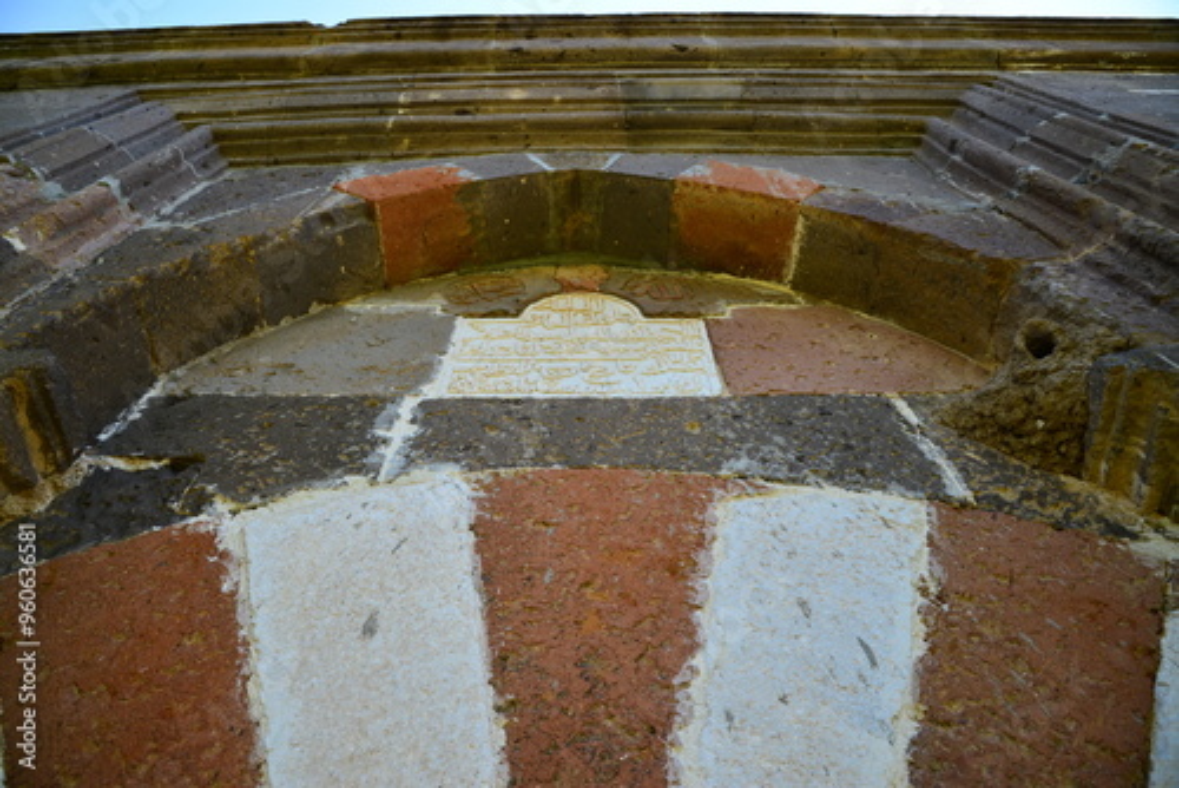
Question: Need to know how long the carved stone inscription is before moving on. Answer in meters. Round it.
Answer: Around 0.5 meters, longest side.

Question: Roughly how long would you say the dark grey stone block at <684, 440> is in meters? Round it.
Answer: 0.9 meters end to end.

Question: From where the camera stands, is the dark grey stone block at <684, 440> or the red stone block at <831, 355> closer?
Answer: The dark grey stone block is nearer the lens.

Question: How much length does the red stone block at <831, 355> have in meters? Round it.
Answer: Roughly 0.6 meters.

